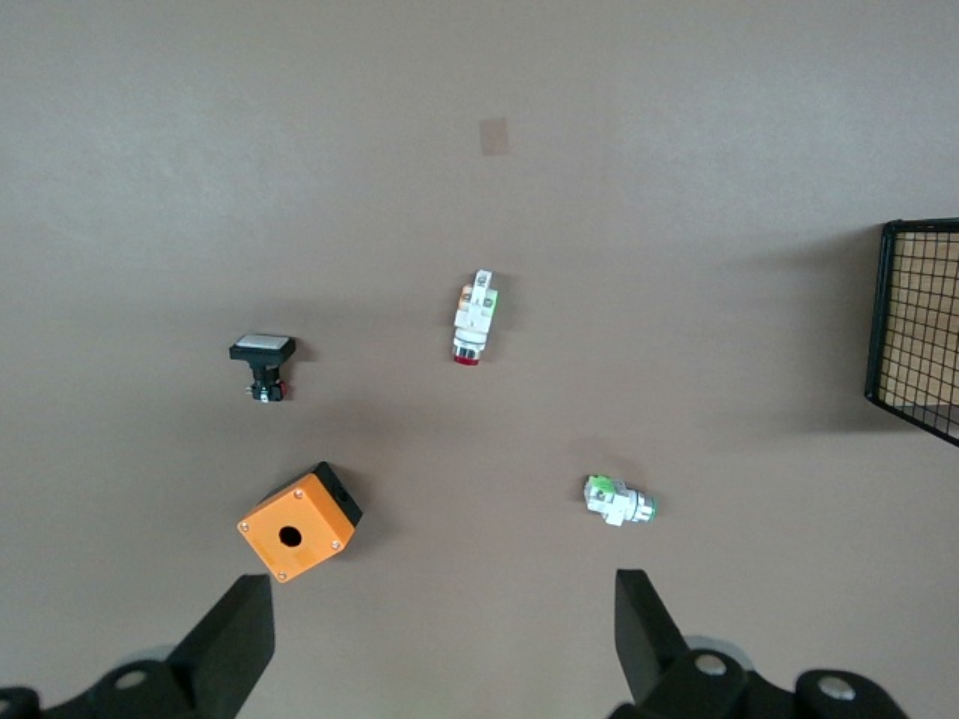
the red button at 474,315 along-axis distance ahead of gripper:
34 centimetres.
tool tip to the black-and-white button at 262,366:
42 centimetres.
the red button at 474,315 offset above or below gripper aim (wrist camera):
Up: 8 centimetres.
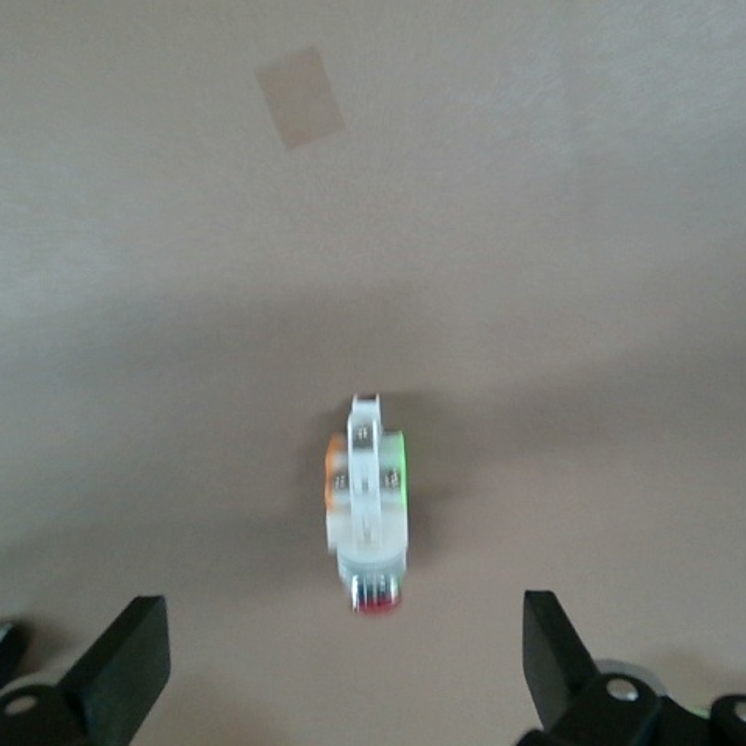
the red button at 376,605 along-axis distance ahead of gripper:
7 centimetres.
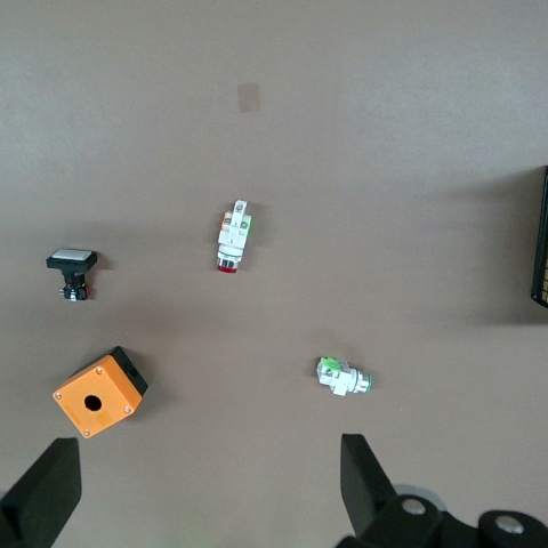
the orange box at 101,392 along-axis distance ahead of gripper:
35 centimetres.
